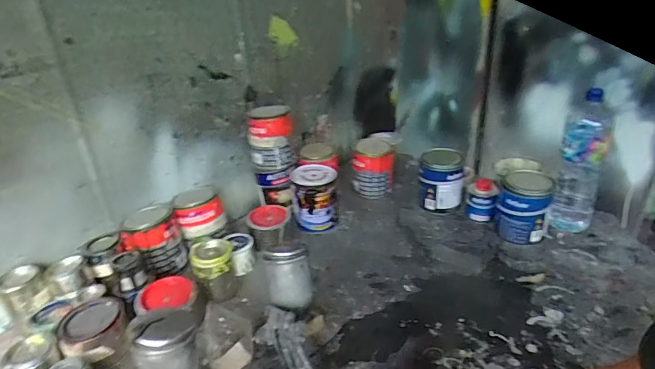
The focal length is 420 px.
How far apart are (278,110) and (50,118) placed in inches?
19.29

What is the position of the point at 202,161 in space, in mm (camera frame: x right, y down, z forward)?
(-300, -54, 1003)

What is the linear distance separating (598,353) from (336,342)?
1.350 ft

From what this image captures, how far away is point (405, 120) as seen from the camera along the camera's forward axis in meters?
1.268

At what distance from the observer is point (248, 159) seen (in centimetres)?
107.4

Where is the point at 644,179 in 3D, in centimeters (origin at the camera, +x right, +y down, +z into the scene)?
(132.9, -2.0, 174.5)

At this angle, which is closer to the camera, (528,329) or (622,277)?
(528,329)

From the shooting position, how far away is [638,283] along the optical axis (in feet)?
2.573

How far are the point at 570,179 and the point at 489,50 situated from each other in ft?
4.000

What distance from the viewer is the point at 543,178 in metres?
0.876

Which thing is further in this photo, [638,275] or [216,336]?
[638,275]

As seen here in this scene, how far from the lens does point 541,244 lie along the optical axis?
0.901 m

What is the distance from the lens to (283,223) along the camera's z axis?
91.7 cm

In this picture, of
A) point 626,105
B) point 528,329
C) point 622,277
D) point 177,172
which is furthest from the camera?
point 626,105

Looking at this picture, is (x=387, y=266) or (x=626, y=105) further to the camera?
(x=626, y=105)

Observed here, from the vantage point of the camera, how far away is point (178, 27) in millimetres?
830

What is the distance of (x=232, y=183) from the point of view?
105.7 centimetres

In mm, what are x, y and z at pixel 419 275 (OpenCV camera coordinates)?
(188, 184, 846)

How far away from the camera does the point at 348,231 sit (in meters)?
0.997

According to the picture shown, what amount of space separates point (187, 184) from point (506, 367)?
2.477 feet

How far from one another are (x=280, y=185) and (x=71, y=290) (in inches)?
19.01

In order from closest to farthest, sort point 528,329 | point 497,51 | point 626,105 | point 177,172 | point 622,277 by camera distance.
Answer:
point 528,329 → point 622,277 → point 177,172 → point 626,105 → point 497,51

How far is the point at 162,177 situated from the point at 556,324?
0.838 metres
